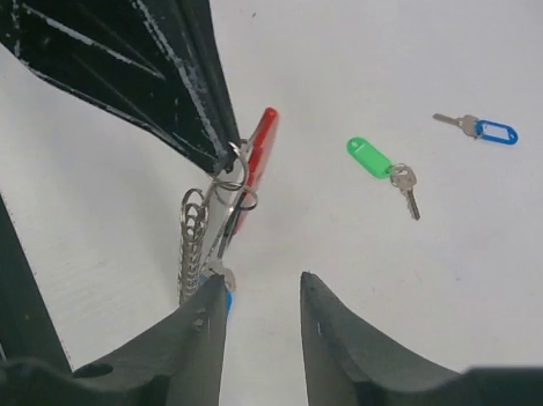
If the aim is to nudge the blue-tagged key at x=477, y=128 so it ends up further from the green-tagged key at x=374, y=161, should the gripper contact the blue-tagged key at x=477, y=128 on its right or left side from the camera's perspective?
Left
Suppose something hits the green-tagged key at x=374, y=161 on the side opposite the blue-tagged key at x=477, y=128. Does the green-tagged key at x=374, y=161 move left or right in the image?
Right
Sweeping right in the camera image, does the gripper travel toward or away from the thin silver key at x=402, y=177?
Toward
